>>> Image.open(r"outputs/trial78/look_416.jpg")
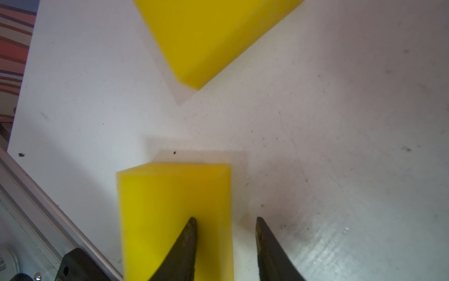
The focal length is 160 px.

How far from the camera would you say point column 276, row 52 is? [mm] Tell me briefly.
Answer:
Estimated at 98 mm.
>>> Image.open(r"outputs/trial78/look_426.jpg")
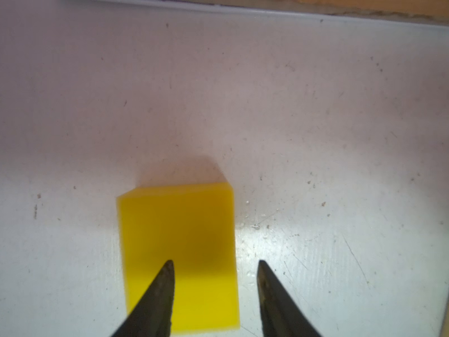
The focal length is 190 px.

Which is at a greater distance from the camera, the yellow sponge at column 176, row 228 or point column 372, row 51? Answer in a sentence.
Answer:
I'd go with point column 372, row 51.
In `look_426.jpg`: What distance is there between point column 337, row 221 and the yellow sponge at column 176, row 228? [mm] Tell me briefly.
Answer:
127 mm or so.
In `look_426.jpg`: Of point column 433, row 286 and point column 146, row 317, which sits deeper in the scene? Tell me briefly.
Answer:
Looks like point column 433, row 286.
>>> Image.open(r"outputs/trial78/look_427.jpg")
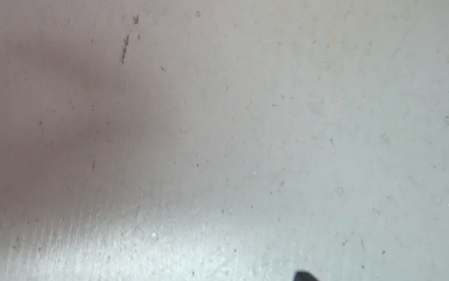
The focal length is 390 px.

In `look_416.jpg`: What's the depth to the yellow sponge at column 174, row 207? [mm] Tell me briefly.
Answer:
Depth: 90 mm.
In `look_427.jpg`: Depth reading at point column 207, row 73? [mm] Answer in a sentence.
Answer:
Its depth is about 159 mm.
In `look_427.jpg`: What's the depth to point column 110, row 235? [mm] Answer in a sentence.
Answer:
It's 150 mm away.
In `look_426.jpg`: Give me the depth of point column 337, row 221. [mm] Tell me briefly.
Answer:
Roughly 156 mm.
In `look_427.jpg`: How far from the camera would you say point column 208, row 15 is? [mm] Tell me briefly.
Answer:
Around 155 mm.
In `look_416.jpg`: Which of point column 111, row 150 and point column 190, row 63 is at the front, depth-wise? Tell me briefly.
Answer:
Looks like point column 190, row 63.
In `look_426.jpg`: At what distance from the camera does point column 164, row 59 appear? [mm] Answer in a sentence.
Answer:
That's 130 mm.
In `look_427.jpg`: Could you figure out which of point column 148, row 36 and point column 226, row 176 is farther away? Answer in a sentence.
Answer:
Point column 226, row 176, it's more distant.
